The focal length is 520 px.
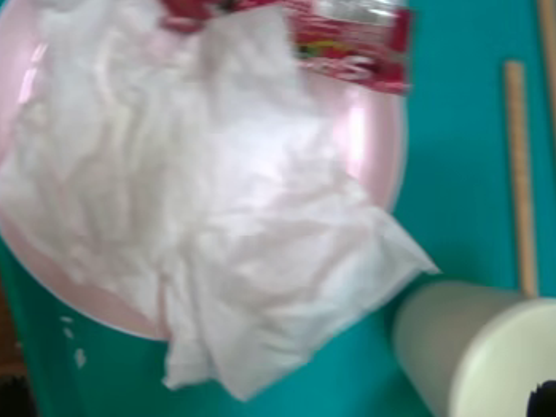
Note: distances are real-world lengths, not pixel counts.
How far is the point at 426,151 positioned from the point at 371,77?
63 millimetres

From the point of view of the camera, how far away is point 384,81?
225mm

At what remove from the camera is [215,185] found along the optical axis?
220 millimetres

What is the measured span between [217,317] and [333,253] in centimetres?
5.8

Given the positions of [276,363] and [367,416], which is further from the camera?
[367,416]

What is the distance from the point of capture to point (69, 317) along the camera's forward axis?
0.812 feet

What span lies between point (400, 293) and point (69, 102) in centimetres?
18.5

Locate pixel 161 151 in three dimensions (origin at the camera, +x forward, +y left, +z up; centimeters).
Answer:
(21.8, 4.9, 2.4)

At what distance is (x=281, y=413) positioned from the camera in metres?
0.269

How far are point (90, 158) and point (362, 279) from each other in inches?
5.12

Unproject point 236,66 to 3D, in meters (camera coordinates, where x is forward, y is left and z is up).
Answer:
(0.203, 0.016, 0.055)

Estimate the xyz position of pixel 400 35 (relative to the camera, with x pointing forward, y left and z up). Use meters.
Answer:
(0.222, -0.053, 0.074)

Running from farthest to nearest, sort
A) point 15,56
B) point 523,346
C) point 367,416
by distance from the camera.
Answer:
point 367,416 → point 15,56 → point 523,346

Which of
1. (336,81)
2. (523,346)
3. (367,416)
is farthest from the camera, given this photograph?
(367,416)

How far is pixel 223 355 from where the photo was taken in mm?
221

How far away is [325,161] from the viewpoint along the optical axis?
0.234 meters

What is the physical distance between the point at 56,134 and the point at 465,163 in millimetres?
200

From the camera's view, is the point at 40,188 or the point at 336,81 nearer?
the point at 40,188

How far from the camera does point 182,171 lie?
0.218m

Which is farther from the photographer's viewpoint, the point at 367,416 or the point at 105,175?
the point at 367,416

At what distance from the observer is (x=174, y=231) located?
221 millimetres

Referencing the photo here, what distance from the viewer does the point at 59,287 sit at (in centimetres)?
22.6

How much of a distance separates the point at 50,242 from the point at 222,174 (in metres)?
0.082
